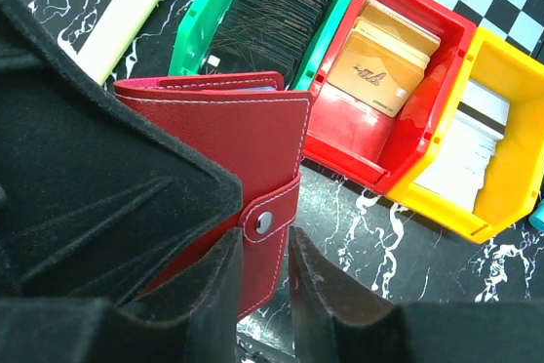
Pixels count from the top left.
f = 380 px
Q: Is more or less of the red bin near (370, 146) found on the photo's right half than on its left half?
A: More
Q: Were the photo reflected across its horizontal midline, where would the red bin near (370, 146) end up, right or left?
A: Right
